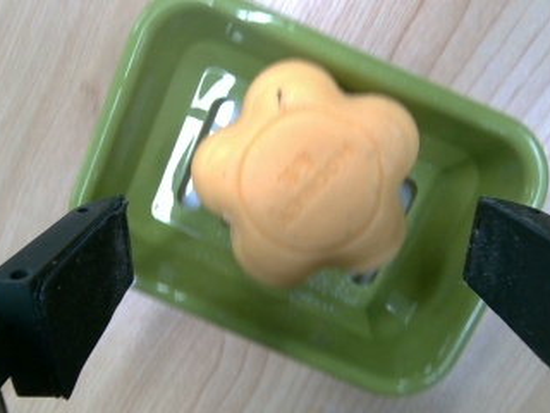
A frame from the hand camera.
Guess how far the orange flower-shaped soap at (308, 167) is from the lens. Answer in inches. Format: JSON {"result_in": 3.5}
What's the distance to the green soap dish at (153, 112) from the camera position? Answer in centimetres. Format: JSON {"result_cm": 11.8}
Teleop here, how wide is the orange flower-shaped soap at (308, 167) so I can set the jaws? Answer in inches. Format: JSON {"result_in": 2.3}
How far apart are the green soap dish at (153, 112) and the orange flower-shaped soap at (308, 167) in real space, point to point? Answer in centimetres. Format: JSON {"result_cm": 5.7}
